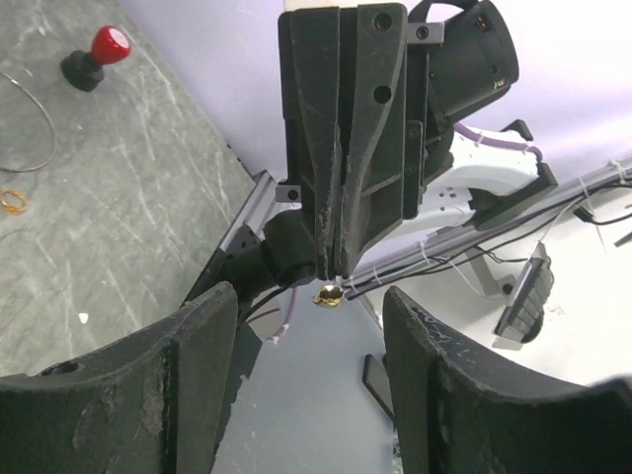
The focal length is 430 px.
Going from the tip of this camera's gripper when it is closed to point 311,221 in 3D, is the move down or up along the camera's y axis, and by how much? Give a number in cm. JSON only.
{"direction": "up", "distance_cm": 2.6}

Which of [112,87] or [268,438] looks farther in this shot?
[112,87]

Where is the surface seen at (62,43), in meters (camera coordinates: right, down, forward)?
(-0.296, -0.225, 0.501)

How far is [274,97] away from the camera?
2.428 ft

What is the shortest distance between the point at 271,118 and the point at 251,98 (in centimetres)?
4.8

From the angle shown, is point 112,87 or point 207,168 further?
point 207,168

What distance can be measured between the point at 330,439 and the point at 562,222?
579 mm

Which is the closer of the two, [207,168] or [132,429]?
[132,429]

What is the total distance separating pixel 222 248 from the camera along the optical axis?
1.948ft

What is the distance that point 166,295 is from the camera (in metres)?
0.471

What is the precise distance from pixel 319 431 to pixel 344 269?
520 mm

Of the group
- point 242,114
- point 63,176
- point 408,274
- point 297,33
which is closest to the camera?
point 297,33

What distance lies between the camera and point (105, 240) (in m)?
0.433

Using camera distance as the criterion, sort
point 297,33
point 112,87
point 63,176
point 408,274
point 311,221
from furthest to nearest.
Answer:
point 408,274 → point 112,87 → point 63,176 → point 311,221 → point 297,33

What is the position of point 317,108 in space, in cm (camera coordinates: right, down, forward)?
(0.1, -5.4, 18.0)

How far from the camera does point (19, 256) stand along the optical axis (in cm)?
35.3

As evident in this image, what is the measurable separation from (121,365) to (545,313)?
3.334 feet

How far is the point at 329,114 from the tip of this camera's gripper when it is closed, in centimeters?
7.5

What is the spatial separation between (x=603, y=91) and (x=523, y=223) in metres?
0.248

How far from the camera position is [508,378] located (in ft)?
0.225

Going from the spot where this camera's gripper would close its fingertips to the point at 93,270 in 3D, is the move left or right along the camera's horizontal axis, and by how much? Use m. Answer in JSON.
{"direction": "left", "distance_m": 0.208}

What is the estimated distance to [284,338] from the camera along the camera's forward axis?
627 mm

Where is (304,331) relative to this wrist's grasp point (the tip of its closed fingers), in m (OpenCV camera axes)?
(-0.015, 0.133, 0.535)

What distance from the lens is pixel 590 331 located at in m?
0.924

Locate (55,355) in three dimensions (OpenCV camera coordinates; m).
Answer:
(-0.208, 0.095, 0.343)

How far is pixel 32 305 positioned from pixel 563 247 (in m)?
0.869

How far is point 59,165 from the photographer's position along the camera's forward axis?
16.72 inches
